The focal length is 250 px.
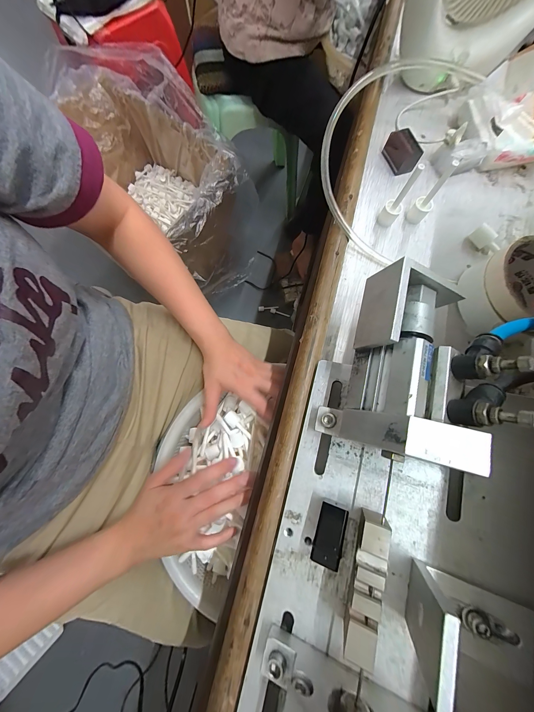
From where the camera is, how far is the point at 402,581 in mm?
165

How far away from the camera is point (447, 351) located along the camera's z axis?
14.7 cm

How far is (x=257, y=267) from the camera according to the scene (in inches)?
42.12

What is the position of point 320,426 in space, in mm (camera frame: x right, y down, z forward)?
(42, 55, 198)

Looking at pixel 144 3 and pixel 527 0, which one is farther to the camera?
pixel 144 3

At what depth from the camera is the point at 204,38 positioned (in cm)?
69.0

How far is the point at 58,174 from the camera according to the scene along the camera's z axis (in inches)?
7.60

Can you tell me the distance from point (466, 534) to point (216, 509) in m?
0.229

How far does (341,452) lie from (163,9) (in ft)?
4.358

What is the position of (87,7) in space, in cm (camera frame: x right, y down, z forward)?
(-52.9, -102.9, 74.1)

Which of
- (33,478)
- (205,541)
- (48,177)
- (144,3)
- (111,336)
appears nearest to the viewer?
(48,177)

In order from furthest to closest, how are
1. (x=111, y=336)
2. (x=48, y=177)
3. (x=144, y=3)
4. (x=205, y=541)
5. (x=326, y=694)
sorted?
(x=144, y=3)
(x=111, y=336)
(x=205, y=541)
(x=48, y=177)
(x=326, y=694)

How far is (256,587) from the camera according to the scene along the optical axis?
191 millimetres

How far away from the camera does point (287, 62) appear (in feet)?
1.907

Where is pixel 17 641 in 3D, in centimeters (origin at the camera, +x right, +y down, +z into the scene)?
(-22.5, 25.8, 22.6)

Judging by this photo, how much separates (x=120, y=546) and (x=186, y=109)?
97.1 cm

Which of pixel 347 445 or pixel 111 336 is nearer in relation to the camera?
pixel 347 445

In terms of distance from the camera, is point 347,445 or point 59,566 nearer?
point 347,445

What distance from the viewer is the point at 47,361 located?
0.196 m

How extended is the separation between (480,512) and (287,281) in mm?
933

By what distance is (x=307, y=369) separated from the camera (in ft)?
0.767

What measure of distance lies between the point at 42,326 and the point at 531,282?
0.450 meters

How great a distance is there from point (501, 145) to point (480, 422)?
0.349 m
